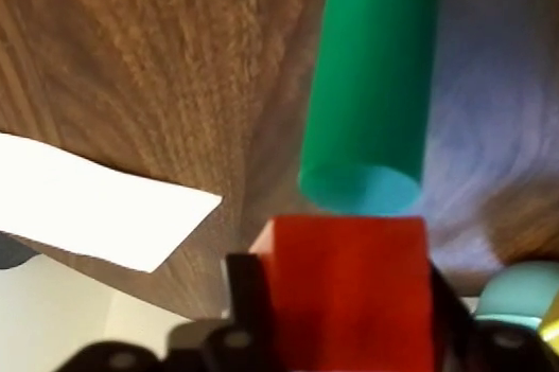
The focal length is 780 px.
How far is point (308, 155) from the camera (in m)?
0.182
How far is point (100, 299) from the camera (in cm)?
172.5
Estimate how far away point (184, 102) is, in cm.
27.9
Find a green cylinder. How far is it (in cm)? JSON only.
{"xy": [373, 71], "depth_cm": 17.9}
